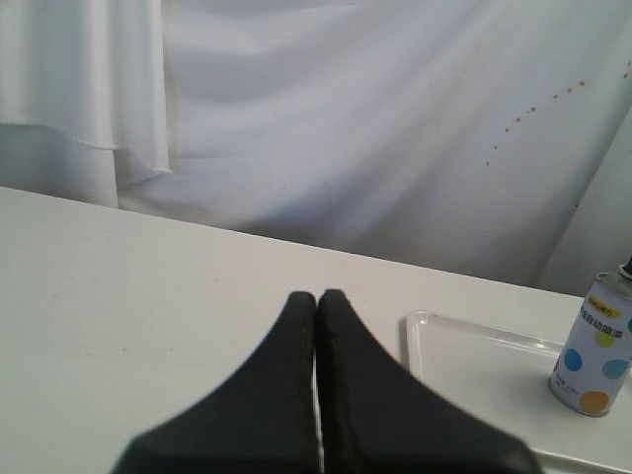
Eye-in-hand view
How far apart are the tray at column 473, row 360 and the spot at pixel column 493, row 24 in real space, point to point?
54.4 cm
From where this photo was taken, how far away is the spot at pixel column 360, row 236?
93.3 cm
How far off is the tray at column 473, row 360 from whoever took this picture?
54.6 cm
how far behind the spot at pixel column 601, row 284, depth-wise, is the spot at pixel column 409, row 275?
24.6 cm
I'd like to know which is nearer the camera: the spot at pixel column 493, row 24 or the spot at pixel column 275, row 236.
the spot at pixel column 493, row 24
